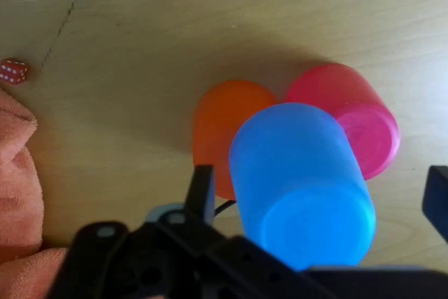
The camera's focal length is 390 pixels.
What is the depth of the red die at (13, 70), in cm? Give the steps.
Physical size ≈ 2.0 cm
Edge pixels: (9, 83), (17, 59)
Size in pixels = √((17 − 9)² + (83 − 59)²) = 25 px
Distance = focal length × physical size / size in pixels = 390 × 2.0 / 25 = 31.2 cm
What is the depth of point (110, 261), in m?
0.095
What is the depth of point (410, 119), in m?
0.328
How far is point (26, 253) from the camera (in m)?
0.344
